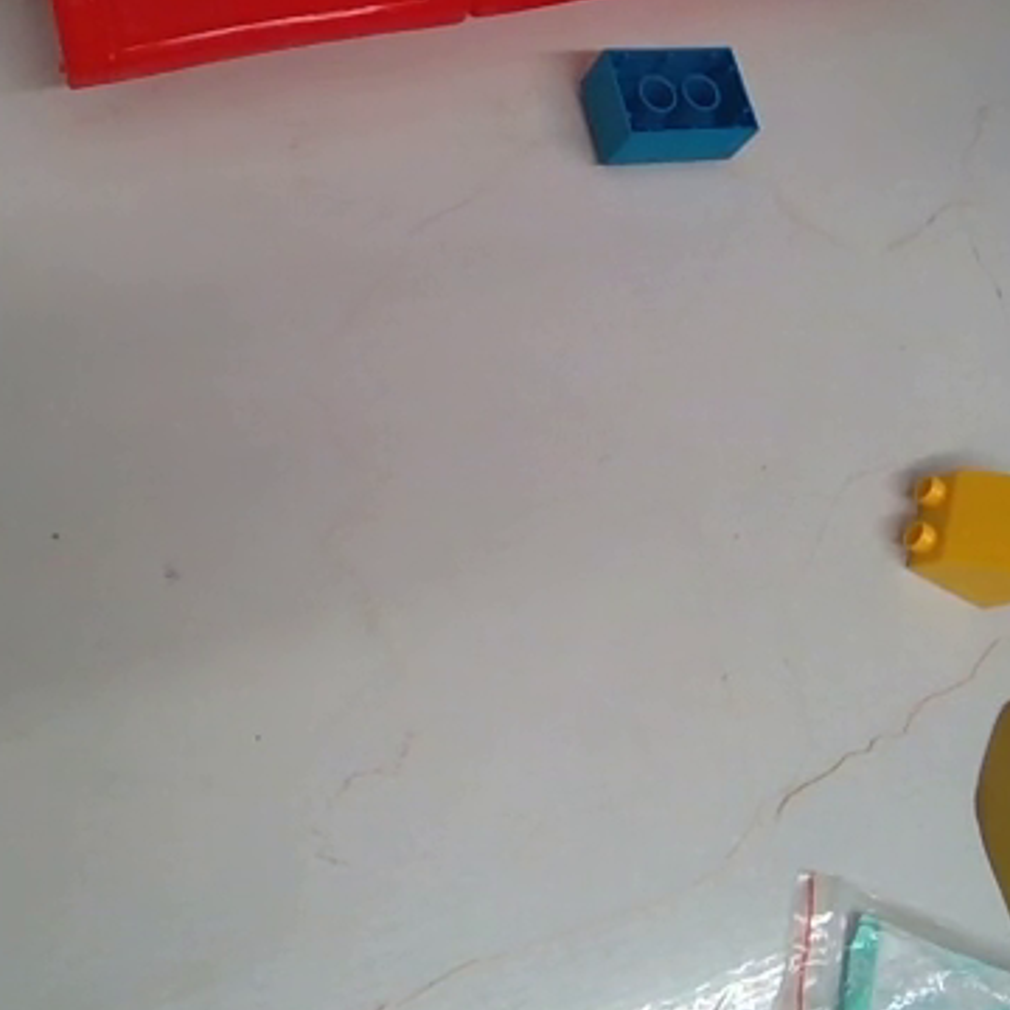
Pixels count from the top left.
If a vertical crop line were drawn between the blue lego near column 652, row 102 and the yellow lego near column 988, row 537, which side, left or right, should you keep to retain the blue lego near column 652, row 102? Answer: left
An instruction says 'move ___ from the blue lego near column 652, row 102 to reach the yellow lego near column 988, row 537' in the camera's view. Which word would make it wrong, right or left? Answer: left
